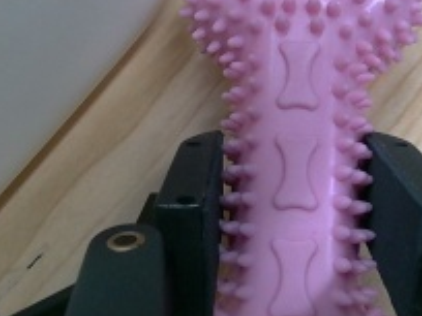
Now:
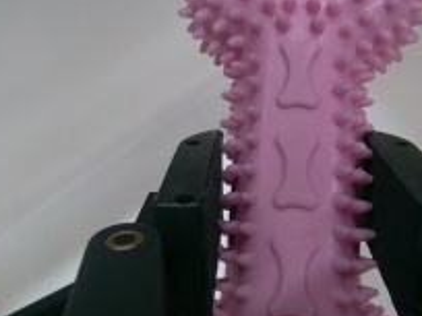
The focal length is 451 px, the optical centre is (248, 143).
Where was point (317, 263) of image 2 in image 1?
moved
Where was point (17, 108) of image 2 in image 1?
out of view
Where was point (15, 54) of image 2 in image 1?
out of view
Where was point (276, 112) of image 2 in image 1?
moved
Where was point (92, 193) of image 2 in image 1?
out of view
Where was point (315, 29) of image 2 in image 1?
moved
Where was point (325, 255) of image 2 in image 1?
moved
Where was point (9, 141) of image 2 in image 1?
out of view
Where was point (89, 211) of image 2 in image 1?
out of view
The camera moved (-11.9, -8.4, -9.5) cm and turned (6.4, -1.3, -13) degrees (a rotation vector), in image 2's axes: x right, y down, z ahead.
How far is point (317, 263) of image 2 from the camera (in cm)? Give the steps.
Same point in image 1: it moved, so can't triangulate
Depth by eye ≈ 7.5 cm
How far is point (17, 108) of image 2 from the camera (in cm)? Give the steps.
Same point in image 1: out of view, so can't triangulate
Depth by eye ≈ 19.0 cm
